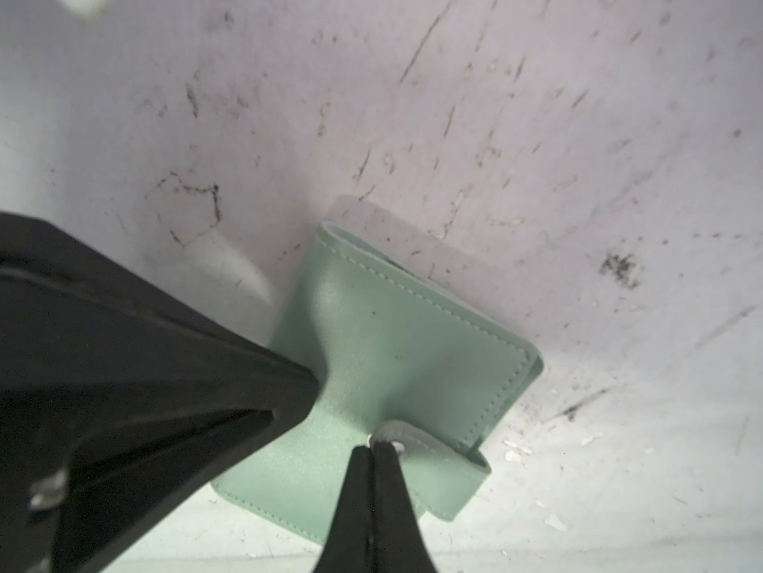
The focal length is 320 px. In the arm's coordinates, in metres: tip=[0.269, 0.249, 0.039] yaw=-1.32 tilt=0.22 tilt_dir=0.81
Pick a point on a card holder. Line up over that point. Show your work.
Card holder: pixel (413, 347)
Spot straight below the gripper: (376, 431)
Error right in the picture ≈ 0.011 m
Error up in the picture ≈ 0.029 m
Picture right, in the arm's axes = (cos(yaw), sin(yaw)) = (cos(-1.32), sin(-1.32)) = (0.248, -0.969)
Picture up, in the arm's axes = (-sin(yaw), cos(yaw)) = (0.969, 0.248)
Move = error right × picture right + error up × picture up = 0.011 × (0.248, -0.969) + 0.029 × (0.969, 0.248) = (0.031, -0.003) m
Target = tip + move = (0.269, 0.249) + (0.031, -0.003) = (0.300, 0.246) m
Length of the move = √(0.031² + (-0.003)²) = 0.031 m
Lined up before the move (within 0.02 m)? 0.031 ≥ 0.02, so no
